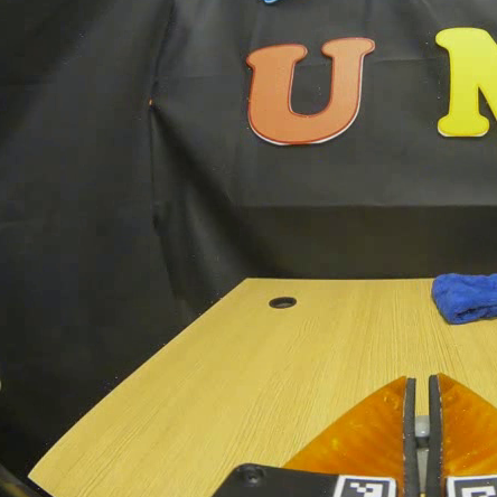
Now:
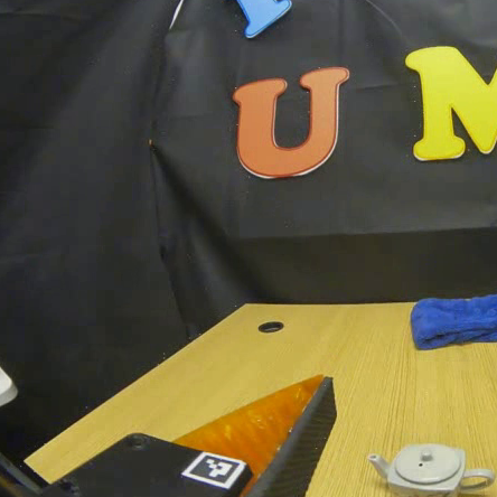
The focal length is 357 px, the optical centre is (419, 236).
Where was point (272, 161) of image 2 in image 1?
[287, 128]
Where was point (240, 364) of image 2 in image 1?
[259, 343]
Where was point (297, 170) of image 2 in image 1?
[313, 138]
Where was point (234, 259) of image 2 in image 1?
[235, 229]
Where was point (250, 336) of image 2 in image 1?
[262, 312]
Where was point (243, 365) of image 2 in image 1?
[263, 344]
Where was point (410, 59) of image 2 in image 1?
[440, 37]
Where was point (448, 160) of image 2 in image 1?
[471, 138]
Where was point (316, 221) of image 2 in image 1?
[331, 192]
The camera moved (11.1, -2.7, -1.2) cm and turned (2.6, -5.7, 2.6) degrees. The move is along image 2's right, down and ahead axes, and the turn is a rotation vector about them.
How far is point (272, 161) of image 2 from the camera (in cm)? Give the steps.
Match in image 1: (287, 128)
Lens distortion: too large to triangulate
Estimated depth ~ 76.3 cm
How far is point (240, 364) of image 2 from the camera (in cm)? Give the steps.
Match in image 1: (259, 343)
Lens distortion: too large to triangulate
Estimated depth ~ 49.5 cm
